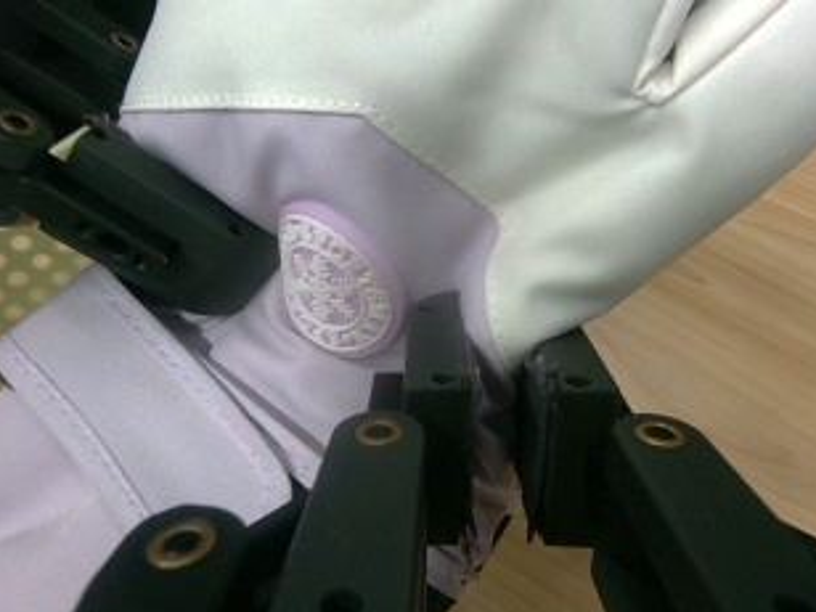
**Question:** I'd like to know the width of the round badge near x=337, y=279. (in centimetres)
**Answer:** 2.7 cm

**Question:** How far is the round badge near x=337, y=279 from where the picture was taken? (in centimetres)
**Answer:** 9.2 cm

